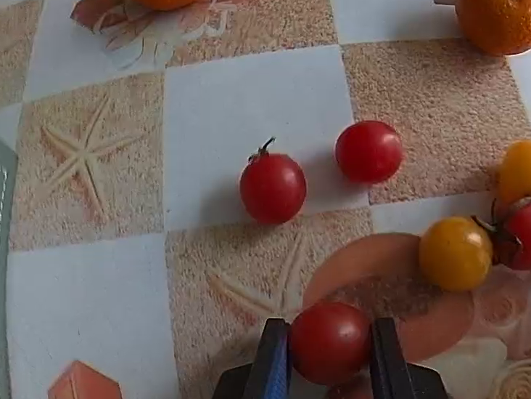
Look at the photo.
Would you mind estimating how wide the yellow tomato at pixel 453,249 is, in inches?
Somewhere near 0.8 in.
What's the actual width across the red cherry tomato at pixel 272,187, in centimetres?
Looks like 2.0 cm.
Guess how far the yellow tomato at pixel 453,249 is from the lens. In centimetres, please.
Close to 12.0 cm.
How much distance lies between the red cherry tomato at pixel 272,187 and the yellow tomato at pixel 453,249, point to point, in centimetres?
My estimate is 5.3 cm.
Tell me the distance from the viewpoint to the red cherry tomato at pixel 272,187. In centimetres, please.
The red cherry tomato at pixel 272,187 sits about 12.5 cm away.
